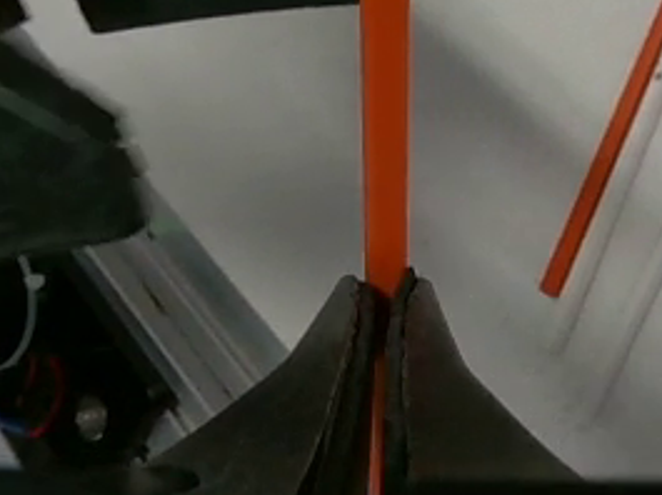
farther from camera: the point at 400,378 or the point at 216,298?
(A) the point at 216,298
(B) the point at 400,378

A

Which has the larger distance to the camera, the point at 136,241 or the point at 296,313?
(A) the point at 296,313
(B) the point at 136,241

B

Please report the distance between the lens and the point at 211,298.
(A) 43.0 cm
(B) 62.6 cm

A

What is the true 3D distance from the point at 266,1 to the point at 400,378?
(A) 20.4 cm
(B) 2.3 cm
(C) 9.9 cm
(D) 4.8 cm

C

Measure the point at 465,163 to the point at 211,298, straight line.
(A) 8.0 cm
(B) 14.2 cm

B

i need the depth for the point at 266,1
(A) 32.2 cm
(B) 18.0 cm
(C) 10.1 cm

B

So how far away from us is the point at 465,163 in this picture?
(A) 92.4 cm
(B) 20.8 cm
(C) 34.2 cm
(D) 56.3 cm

C

